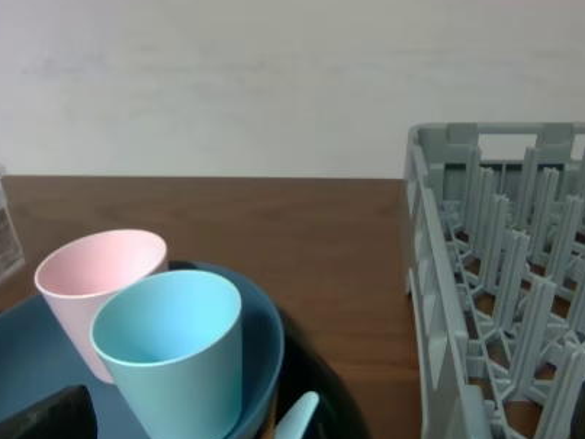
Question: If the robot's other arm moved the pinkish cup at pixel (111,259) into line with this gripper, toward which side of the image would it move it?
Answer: right

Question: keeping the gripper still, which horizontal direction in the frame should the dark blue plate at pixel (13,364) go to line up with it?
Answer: right

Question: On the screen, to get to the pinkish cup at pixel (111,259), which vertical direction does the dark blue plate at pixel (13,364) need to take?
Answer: up

